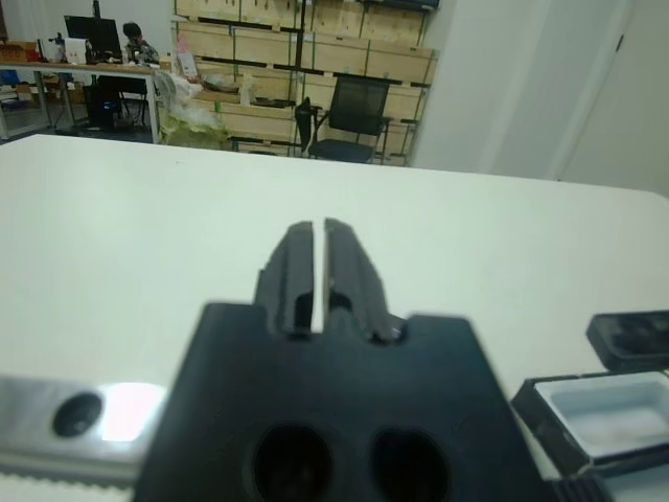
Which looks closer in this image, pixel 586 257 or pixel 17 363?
pixel 17 363

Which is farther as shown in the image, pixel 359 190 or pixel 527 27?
pixel 527 27

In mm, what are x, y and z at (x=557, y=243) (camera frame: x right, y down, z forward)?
(307, -11, 391)

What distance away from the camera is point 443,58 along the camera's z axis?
8.051ft

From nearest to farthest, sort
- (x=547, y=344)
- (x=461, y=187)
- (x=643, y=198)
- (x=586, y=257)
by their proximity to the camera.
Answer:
(x=547, y=344)
(x=586, y=257)
(x=461, y=187)
(x=643, y=198)

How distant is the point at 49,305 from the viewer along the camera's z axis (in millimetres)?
212

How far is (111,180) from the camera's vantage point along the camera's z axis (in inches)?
16.56

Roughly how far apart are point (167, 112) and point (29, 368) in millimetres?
2524

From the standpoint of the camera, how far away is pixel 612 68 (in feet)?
7.509

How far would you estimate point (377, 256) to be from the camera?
31.7 centimetres

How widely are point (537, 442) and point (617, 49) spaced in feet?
11.331

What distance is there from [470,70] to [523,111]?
1.864 ft

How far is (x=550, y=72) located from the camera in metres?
2.406

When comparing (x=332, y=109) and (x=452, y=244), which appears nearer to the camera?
(x=452, y=244)

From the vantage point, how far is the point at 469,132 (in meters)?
2.681

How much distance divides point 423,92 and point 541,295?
9.465 ft

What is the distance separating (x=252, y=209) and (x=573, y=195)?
618mm

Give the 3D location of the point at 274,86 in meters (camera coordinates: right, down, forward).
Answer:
(-0.360, -1.434, 2.668)

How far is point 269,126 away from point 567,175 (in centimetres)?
261.3

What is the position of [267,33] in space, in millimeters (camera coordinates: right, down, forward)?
(-400, -1784, 2516)

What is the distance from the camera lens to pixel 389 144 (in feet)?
9.430

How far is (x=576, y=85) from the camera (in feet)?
7.965

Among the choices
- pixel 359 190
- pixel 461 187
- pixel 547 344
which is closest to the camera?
pixel 547 344
